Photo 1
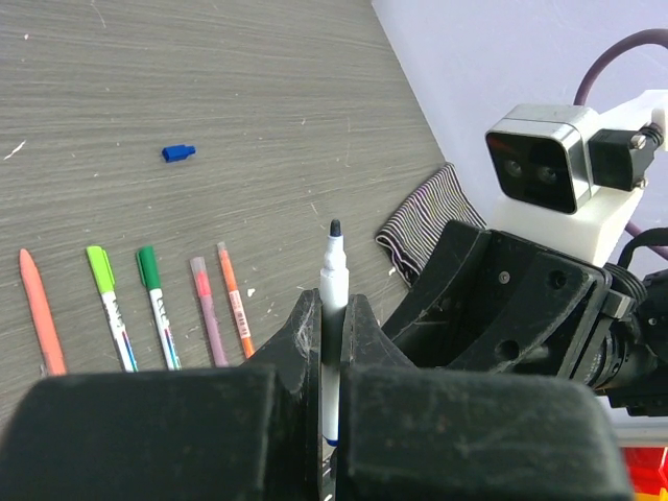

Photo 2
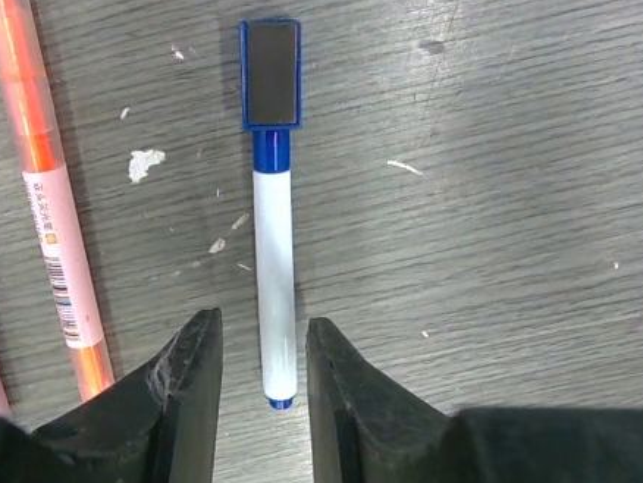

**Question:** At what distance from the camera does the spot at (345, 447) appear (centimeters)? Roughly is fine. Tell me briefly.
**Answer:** Looks like 7 centimetres.

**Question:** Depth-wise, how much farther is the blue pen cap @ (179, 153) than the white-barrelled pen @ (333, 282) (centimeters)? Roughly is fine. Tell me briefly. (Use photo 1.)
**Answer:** Roughly 30 centimetres.

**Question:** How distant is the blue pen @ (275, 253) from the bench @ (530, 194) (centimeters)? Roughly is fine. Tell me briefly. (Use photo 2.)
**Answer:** Around 7 centimetres.

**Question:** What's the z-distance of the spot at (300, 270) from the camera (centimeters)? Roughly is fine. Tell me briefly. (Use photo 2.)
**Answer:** Somewhere near 16 centimetres.

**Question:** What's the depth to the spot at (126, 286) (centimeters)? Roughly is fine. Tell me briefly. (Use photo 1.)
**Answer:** Looks like 36 centimetres.

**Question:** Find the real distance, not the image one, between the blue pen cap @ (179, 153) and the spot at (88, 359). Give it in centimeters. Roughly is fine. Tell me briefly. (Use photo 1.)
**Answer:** Around 22 centimetres, point to point.

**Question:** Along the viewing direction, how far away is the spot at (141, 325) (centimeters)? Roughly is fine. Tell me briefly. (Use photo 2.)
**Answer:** Maybe 16 centimetres.

